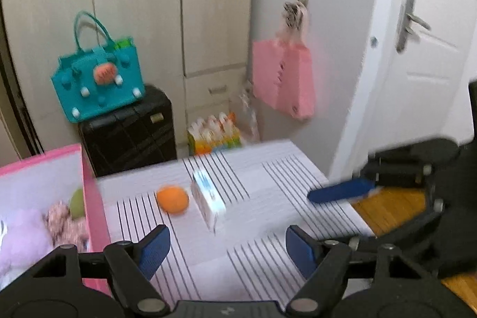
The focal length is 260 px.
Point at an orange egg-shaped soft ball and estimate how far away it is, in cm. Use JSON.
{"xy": [173, 200], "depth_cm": 35.1}
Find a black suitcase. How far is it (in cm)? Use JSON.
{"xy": [132, 136], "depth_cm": 89.8}
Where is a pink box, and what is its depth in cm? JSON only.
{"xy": [39, 181], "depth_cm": 29.6}
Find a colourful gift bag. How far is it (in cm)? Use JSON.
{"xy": [282, 62], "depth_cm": 92.8}
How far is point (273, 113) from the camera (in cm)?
119.2
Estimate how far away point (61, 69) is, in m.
0.683
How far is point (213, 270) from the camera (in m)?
0.303
